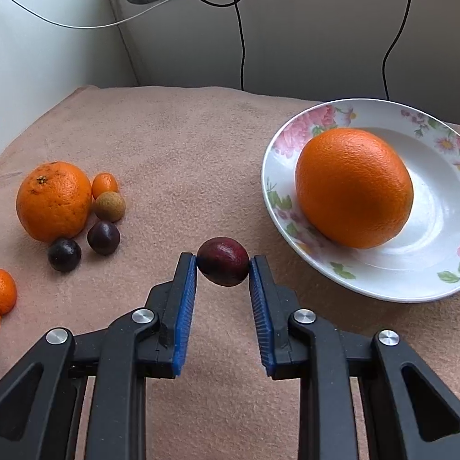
With y pointing up, when moving the mouse from the dark red plum to the large orange near column 354, row 187, is the vertical offset positive or negative?
Answer: positive
If a sensor reports each object's distance from the lens in meters, which reading would be lower, the large orange near column 354, row 187 or the kumquat?
Answer: the large orange
Moving leftward in the image from the large orange near column 354, row 187, is the gripper heading toward or away from the kumquat?
Answer: toward
If you flipped this picture across its vertical axis, on which side of the kumquat would the dark red plum be: right or left?
Answer: left
If a robot used the dark red plum's position as its estimate of where the large orange near column 354, row 187 is, which way would that estimate be off in the image, right or left?
Answer: left
A robot must reject the incorrect claim about distance to the camera. Which does it reject: the dark red plum is nearer or the kumquat is nearer?
Answer: the kumquat is nearer
